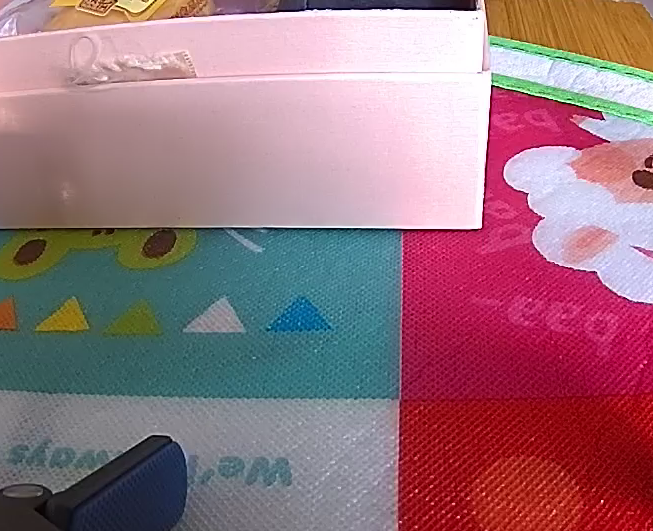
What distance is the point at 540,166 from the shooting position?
0.795 ft

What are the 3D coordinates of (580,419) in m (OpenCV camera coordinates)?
(0.057, 0.035, 0.158)

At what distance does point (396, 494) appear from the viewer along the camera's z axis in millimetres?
148

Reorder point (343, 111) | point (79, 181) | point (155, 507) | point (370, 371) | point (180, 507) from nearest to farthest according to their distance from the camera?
1. point (155, 507)
2. point (180, 507)
3. point (370, 371)
4. point (343, 111)
5. point (79, 181)

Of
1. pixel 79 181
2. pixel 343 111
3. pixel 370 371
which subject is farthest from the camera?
pixel 79 181

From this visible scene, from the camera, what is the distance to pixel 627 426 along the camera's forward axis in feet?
0.51

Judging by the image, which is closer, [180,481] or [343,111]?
[180,481]

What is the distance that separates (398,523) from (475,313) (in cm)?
6.6

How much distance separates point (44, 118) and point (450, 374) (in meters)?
0.14

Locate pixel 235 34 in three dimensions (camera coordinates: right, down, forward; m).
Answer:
(-0.025, -0.060, 0.189)

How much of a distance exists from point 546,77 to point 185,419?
21.7 cm

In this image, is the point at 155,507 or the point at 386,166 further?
the point at 386,166

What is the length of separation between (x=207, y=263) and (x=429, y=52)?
0.09 meters

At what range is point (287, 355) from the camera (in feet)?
0.60

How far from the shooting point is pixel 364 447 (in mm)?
158

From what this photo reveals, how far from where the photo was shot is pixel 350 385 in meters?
0.17

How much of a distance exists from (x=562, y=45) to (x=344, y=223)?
0.20 metres

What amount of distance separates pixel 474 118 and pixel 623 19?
25.2 centimetres

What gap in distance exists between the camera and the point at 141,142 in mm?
211

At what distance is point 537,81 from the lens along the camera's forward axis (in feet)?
0.97

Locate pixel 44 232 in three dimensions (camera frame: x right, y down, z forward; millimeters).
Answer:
(-95, -11, 237)

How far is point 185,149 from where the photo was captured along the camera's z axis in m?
0.21

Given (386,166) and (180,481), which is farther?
(386,166)
